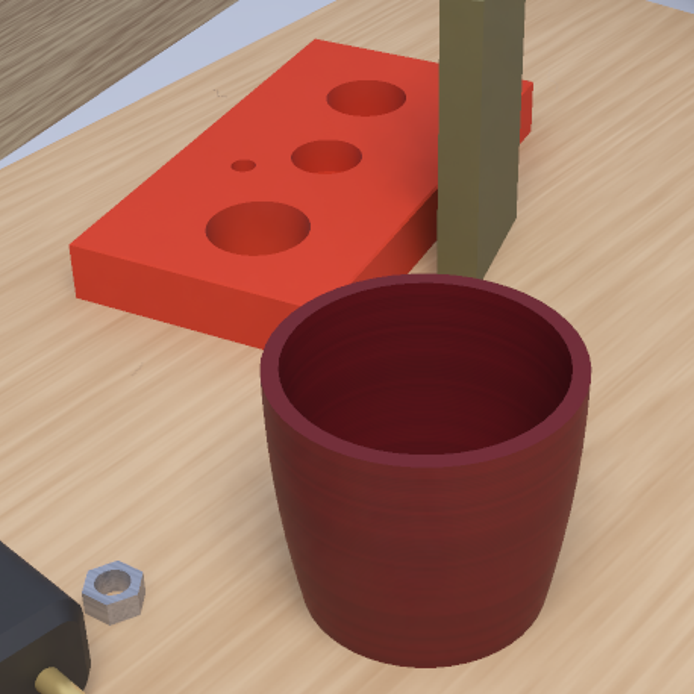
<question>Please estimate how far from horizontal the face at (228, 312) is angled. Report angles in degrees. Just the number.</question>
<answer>90</answer>
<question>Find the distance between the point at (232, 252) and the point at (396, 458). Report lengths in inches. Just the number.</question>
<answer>5.5</answer>
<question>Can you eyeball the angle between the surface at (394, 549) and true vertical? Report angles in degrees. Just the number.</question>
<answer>4</answer>
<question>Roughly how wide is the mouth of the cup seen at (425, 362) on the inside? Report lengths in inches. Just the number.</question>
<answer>1.8</answer>
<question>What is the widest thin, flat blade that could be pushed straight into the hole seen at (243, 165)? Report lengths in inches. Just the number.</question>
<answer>0.2</answer>
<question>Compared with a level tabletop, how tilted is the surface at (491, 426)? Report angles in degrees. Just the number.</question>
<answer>83</answer>
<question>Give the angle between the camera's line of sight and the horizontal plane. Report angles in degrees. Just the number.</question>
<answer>35</answer>
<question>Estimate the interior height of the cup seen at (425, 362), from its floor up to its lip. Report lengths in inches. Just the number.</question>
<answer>1.7</answer>
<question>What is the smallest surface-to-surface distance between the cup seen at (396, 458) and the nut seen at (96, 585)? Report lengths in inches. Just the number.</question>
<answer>1.0</answer>
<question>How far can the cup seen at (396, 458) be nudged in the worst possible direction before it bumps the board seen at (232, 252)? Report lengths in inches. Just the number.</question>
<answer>1.6</answer>
